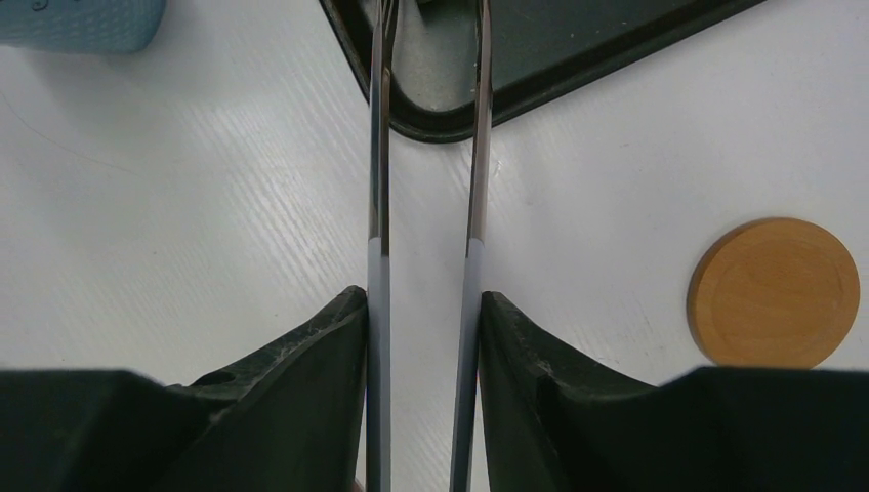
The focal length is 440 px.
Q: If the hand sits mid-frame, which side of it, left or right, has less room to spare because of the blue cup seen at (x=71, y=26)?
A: left
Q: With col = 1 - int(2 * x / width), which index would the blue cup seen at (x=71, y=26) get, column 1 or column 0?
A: column 1
